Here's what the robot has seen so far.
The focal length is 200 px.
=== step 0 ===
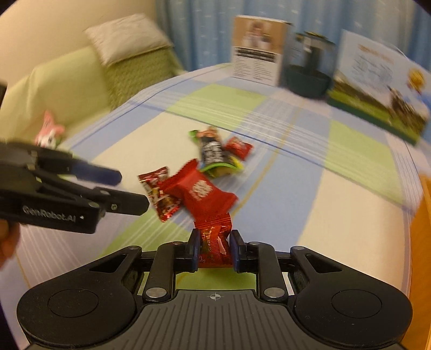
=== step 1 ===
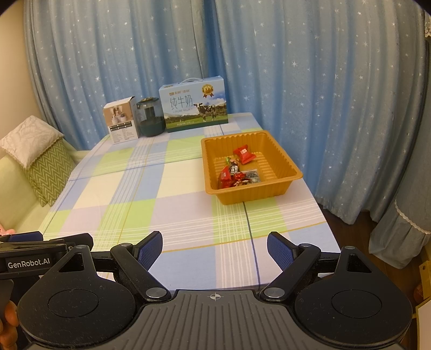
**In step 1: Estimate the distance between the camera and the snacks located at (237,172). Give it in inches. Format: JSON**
{"answer_in": 21.4}

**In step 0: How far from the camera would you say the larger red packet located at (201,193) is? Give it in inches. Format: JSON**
{"answer_in": 7.4}

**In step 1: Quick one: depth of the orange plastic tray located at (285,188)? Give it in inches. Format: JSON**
{"answer_in": 17.7}

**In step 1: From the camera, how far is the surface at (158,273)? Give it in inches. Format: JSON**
{"answer_in": 13.5}

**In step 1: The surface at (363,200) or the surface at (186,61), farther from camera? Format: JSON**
{"answer": "surface at (363,200)"}

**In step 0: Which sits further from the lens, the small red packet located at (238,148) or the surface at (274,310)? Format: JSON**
{"answer": "small red packet located at (238,148)"}

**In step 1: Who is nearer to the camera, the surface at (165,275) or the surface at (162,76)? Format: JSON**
{"answer": "surface at (165,275)"}

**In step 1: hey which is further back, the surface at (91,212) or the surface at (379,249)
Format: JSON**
{"answer": "surface at (379,249)"}

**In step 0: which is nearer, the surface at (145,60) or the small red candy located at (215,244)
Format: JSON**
{"answer": "small red candy located at (215,244)"}

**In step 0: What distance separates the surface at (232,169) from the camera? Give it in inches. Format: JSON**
{"answer_in": 9.2}

